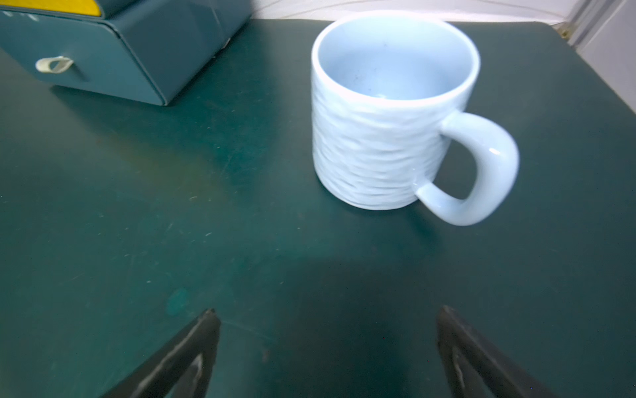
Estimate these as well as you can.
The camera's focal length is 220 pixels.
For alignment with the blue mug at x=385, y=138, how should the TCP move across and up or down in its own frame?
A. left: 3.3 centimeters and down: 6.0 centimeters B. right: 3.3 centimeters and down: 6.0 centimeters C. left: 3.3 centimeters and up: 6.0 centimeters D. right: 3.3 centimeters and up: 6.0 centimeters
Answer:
D
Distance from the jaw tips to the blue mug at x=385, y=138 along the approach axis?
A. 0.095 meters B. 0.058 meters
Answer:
B
